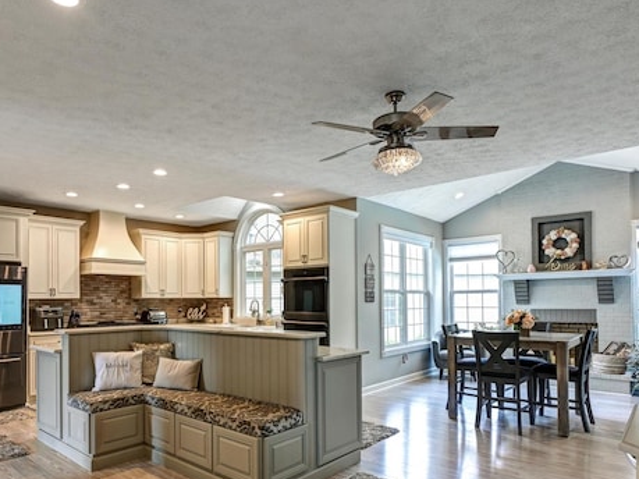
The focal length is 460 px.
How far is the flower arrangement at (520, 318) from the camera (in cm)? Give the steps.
Edge pixels: (504, 318), (535, 321)
Real size ≈ 33.3 cm
Size in pixels = √((535 − 504)² + (321 − 318)²) = 31 px
Depth = focal length × real size ÷ size in pixels = 460 × 33.3 ÷ 31 = 494.1 cm
